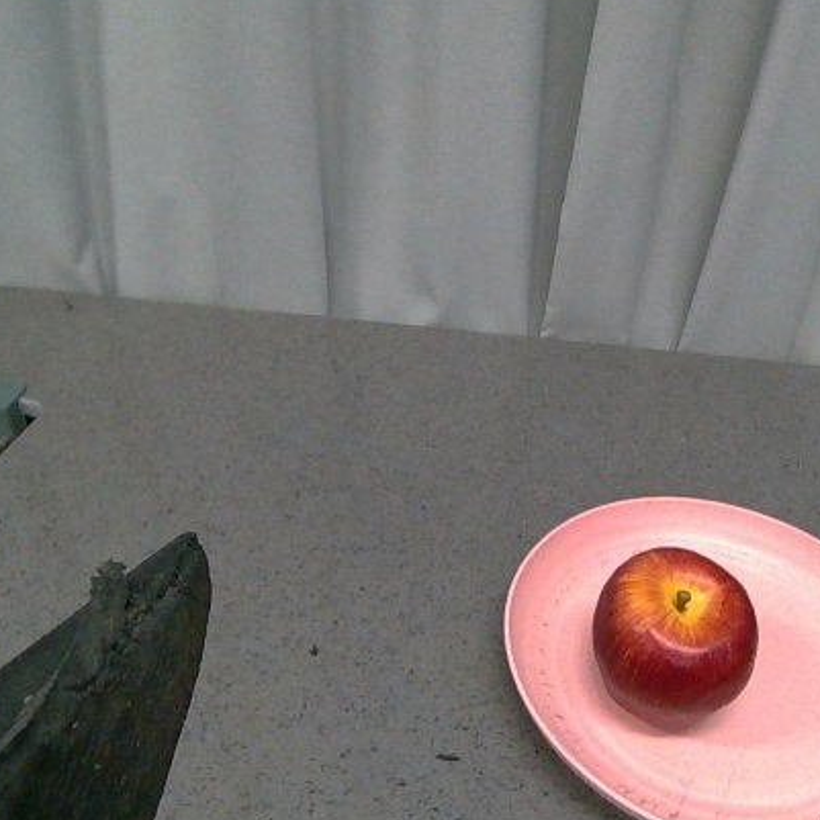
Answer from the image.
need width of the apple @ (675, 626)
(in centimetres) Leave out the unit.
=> 7.6
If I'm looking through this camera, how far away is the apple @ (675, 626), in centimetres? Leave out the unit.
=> 37.8
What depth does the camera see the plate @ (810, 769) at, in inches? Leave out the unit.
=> 15.4
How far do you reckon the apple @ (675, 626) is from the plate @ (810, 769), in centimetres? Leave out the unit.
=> 10.1
